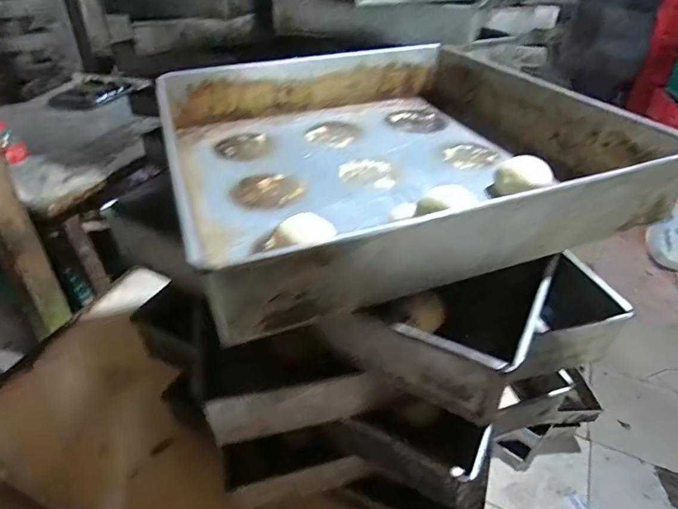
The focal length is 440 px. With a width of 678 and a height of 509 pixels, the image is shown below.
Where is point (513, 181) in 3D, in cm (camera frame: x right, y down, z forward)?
(16.5, -7.0, 42.0)

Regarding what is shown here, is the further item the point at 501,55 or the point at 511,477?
the point at 511,477

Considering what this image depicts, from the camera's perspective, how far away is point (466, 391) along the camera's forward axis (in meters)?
0.31

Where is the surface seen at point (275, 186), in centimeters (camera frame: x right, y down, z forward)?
(-6.7, -7.1, 46.1)

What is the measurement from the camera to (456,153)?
1.730 feet

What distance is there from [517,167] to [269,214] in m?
0.24

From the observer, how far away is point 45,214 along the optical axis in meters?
1.24

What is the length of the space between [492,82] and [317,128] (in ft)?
0.75

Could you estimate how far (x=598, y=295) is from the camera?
45.0 centimetres

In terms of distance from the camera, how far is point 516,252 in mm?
336

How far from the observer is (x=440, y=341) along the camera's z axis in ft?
0.97

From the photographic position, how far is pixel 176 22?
1.06m

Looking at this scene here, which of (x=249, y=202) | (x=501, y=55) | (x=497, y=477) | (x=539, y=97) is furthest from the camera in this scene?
(x=497, y=477)

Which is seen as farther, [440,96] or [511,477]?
[511,477]

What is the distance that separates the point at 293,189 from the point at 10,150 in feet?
3.68

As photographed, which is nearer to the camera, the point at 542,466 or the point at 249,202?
the point at 249,202

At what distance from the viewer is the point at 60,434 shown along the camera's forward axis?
2.196ft

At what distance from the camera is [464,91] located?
0.61 m

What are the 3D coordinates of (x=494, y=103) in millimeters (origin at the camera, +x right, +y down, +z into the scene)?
(199, -193, 568)

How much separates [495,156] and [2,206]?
1.21 metres

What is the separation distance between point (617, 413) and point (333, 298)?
1702 mm

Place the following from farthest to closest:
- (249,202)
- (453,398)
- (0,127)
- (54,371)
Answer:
(0,127) > (54,371) > (249,202) > (453,398)

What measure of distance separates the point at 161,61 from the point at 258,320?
3.472ft
